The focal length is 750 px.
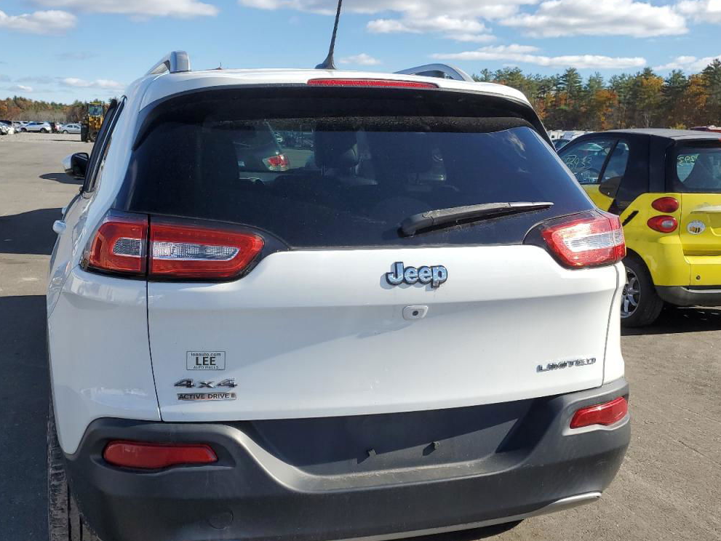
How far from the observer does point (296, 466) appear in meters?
2.23

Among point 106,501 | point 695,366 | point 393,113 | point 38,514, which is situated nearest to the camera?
point 106,501

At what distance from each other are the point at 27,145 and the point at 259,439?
52.6m

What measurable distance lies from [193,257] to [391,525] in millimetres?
1025

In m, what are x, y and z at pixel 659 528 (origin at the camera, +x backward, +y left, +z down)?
(-3.45, -1.35, 1.17)

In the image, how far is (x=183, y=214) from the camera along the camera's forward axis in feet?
7.12

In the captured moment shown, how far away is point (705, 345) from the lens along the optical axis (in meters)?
6.65

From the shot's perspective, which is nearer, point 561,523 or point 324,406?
point 324,406

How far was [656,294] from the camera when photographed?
6725 mm

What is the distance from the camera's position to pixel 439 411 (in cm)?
239

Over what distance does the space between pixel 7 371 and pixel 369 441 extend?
371 cm

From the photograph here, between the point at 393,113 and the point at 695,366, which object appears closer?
the point at 393,113

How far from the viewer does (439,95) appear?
261 cm

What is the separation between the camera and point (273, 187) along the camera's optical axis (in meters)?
2.31

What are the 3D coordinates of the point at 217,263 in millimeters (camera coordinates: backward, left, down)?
(-2132, 411, -20)

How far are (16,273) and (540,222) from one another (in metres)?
7.33

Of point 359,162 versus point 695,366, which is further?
point 695,366

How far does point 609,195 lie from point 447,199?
15.7ft

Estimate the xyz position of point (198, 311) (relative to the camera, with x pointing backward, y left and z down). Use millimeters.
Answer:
(-2110, 463, 117)

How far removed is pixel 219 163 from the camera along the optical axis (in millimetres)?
2288

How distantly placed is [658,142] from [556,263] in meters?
4.93

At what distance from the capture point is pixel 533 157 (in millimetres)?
2702

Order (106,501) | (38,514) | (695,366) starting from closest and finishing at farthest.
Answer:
(106,501)
(38,514)
(695,366)
